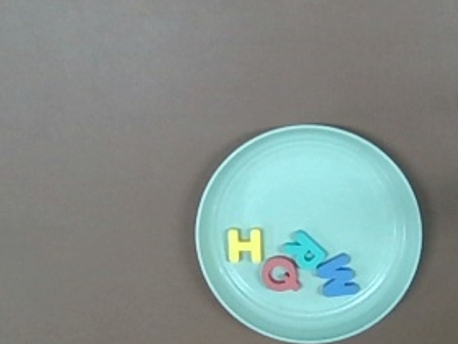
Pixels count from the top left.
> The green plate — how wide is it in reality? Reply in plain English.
The green plate: about 20.0 centimetres.
